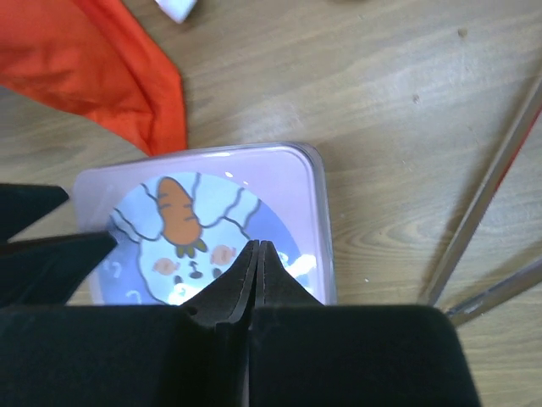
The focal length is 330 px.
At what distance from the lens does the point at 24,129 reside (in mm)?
319

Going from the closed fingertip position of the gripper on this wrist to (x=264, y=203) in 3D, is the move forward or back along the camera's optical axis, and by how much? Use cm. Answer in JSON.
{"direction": "forward", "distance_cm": 5.9}

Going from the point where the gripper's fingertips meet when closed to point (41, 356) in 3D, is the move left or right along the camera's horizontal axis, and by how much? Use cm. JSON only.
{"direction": "left", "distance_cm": 1.6}

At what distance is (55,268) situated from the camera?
17.6 cm

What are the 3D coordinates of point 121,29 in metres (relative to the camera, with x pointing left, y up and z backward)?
(0.121, 0.140, -0.261)

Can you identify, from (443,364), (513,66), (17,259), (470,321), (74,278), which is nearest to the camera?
(443,364)

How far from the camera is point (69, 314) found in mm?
33

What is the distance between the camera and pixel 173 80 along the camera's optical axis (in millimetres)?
259

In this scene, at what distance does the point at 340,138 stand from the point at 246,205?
0.091 m

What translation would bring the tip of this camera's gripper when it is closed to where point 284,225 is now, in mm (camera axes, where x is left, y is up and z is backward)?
(-13, 7, -58)

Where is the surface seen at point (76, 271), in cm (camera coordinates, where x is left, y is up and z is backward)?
(11.2, -3.8, -18.8)

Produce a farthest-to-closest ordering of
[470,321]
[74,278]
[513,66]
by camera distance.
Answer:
[470,321]
[513,66]
[74,278]

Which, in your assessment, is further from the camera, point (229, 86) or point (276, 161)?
point (229, 86)

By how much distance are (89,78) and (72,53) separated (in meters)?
0.018

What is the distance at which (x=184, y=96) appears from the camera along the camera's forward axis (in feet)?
0.887

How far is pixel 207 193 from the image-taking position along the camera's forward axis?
0.704 ft

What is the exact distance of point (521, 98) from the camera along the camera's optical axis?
0.696ft

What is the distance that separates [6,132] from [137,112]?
165 mm

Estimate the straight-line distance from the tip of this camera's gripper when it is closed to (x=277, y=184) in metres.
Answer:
0.065

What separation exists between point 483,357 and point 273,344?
294 millimetres

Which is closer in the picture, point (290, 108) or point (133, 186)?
point (133, 186)

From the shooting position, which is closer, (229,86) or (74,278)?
(74,278)

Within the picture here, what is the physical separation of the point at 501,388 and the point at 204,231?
258 millimetres

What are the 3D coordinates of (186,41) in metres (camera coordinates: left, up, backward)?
(0.068, 0.129, -0.261)

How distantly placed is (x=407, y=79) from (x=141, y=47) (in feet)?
0.659

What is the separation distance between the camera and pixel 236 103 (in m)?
0.261

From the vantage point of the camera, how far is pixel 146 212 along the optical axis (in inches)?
8.90
